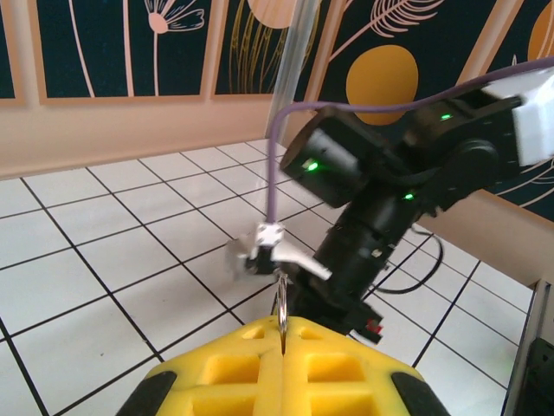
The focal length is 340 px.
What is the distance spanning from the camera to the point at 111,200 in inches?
21.71

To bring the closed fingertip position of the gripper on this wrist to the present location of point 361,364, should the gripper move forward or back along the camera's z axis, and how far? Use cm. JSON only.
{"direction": "back", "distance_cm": 2.6}

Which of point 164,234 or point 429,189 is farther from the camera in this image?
point 164,234

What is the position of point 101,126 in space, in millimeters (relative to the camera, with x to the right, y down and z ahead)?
(-329, -157, 644)

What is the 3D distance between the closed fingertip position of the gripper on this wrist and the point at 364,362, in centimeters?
3.1

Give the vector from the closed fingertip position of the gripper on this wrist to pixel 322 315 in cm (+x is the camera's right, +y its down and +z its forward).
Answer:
(3.8, 5.4, 19.5)

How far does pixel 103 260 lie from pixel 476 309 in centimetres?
56.0

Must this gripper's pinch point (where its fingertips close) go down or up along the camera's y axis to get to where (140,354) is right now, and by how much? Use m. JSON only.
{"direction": "down", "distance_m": 0.113}

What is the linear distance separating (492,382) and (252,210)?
43.4 cm

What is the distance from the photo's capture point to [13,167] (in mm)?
568

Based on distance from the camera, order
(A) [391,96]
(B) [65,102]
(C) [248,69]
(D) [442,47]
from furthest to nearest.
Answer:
(C) [248,69], (A) [391,96], (D) [442,47], (B) [65,102]

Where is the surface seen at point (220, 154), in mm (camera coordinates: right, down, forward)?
(-128, -128, 797)

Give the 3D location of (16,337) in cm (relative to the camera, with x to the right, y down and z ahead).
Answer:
(-25.4, 12.5, 33.2)

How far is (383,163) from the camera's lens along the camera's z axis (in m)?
0.26

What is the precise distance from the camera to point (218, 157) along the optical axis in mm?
786

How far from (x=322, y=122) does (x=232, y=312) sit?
268mm

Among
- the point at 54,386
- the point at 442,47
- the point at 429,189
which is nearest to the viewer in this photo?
the point at 429,189

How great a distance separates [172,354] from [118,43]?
528mm

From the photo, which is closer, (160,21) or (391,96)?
(160,21)

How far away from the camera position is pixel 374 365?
6.6cm

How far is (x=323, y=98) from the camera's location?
90.1 cm

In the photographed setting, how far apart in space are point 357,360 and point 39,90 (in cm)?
65.5

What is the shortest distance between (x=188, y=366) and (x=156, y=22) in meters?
0.70

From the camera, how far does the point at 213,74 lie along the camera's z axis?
2.544 ft

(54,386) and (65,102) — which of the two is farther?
(65,102)

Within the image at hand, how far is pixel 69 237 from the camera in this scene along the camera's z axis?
1.513 feet

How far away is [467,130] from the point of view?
237mm
